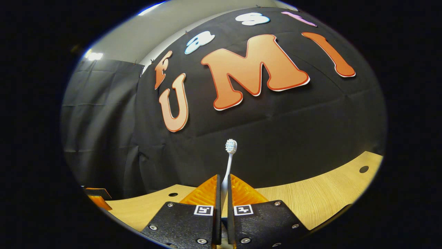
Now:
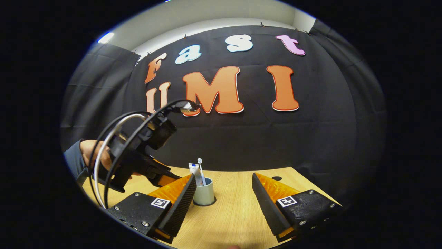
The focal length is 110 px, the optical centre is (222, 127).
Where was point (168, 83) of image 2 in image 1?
[182, 75]
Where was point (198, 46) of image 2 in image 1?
[206, 31]
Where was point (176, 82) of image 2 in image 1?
[193, 70]
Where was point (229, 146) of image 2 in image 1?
[304, 144]
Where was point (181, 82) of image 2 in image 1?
[200, 67]
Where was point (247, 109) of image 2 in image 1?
[312, 79]
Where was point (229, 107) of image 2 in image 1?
[288, 80]
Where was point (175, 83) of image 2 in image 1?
[192, 72]
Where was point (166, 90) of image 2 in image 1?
[182, 85]
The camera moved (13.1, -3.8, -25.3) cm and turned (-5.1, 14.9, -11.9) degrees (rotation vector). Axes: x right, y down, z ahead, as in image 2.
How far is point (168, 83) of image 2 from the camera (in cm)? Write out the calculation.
In image 1: (182, 75)
Lens distortion: too large to triangulate
Depth by eye ≈ 66.1 cm
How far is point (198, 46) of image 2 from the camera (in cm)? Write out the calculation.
In image 1: (206, 31)
Lens distortion: too large to triangulate
Depth by eye ≈ 59.2 cm
